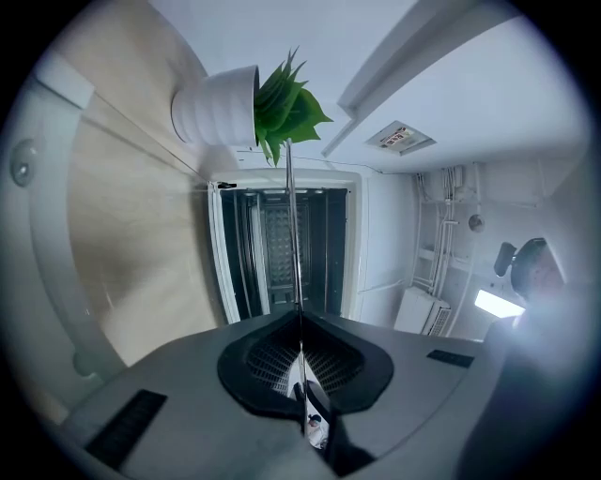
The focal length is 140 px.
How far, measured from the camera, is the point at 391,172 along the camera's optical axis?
1.776m

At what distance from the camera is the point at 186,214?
15.6 cm

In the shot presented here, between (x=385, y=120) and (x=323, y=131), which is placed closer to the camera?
(x=385, y=120)

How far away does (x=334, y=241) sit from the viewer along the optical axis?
296 mm

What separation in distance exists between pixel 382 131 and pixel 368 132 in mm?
145

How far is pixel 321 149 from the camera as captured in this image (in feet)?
4.528

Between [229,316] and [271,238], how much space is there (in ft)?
0.945

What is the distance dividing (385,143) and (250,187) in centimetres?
153.1

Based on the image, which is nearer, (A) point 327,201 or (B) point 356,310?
(A) point 327,201

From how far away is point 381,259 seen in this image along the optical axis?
1.930 metres

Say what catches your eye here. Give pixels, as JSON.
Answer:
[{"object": "rack", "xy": [291, 224]}]

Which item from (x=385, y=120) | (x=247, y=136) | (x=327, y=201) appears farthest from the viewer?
(x=385, y=120)

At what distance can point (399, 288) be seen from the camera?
6.813 ft

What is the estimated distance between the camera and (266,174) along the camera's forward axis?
0.203 m

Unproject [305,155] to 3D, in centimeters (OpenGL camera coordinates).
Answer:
(5.5, 95.6, -149.0)

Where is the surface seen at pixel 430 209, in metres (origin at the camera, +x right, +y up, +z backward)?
(1.964, 0.437, -1.687)

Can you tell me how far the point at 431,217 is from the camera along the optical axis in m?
1.693

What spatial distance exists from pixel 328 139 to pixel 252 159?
2.604 ft
